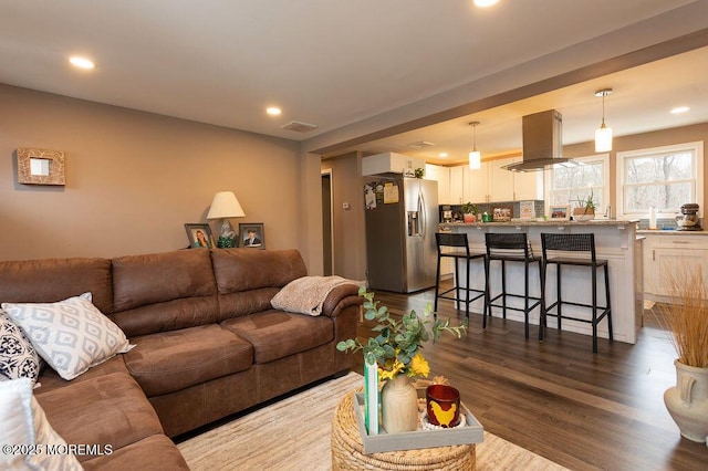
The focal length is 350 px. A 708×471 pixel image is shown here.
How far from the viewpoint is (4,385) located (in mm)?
628

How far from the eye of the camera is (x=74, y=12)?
6.31 feet

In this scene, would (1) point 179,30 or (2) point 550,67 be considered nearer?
(1) point 179,30

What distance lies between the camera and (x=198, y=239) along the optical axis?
375cm

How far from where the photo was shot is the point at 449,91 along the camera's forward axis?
10.2 ft

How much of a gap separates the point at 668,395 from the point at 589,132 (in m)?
4.19

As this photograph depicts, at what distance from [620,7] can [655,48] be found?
0.39 m

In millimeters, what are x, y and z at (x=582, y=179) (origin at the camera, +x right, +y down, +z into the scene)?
(3726, -911, 5629)

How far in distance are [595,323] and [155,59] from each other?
158 inches

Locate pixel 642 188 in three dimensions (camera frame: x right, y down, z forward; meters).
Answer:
(4.28, -0.70, 5.12)

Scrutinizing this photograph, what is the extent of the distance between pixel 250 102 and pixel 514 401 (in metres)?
3.29

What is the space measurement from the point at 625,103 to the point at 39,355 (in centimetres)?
528

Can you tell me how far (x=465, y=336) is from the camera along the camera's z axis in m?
3.35

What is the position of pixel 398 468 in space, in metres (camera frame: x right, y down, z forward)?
(0.14, 0.75, 1.10)

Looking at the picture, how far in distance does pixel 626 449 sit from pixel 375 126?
327cm

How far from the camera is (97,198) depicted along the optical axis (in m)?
3.25

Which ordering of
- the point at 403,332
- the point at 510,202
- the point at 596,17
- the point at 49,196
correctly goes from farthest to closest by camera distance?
the point at 510,202 → the point at 49,196 → the point at 596,17 → the point at 403,332

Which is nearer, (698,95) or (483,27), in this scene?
(483,27)

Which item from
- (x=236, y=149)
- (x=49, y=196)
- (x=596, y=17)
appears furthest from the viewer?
(x=236, y=149)

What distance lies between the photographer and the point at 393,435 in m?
1.16

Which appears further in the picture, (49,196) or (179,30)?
(49,196)

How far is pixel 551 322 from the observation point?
11.9 ft

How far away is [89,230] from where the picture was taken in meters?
3.21
